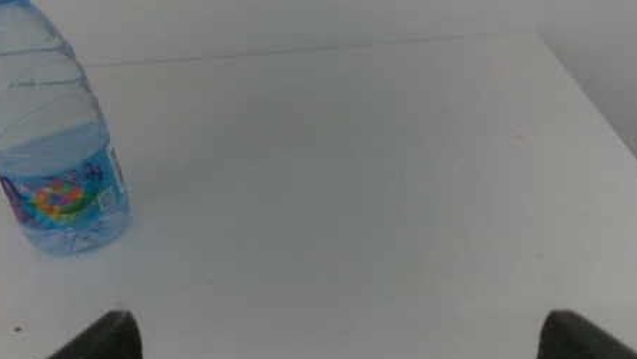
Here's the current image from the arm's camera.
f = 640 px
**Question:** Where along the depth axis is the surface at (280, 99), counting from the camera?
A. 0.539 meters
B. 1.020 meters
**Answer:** A.

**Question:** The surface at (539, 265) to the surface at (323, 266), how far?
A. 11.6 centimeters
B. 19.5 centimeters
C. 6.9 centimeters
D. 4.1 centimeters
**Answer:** A.

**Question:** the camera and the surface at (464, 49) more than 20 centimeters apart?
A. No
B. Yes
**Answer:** B.

